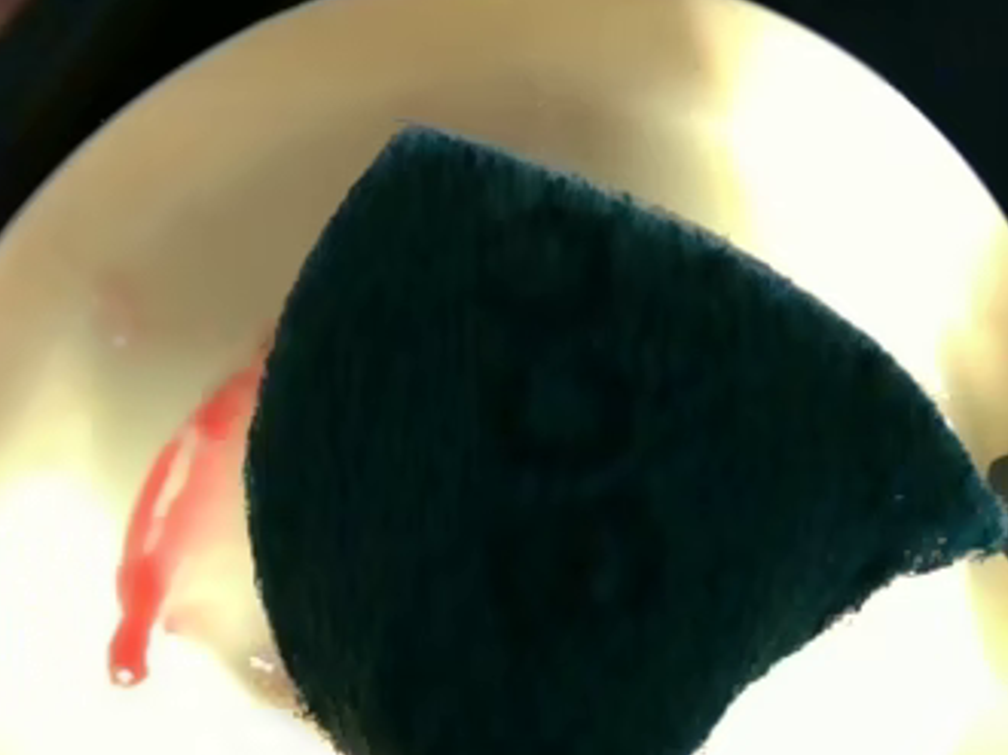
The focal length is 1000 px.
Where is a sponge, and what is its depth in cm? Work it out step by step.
Position in the image: (600, 463)
Endpoints: (304, 705), (770, 273)
Apparent size = sqrt((770 - 304)**2 + (705 - 273)**2) = 635 px
Actual size ~ 4.7 cm
Depth = focal length * actual size / apparent size = 1000 * 4.7 / 635 = 7.4 cm
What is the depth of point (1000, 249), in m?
0.158
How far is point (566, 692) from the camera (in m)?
0.070
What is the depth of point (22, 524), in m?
0.137
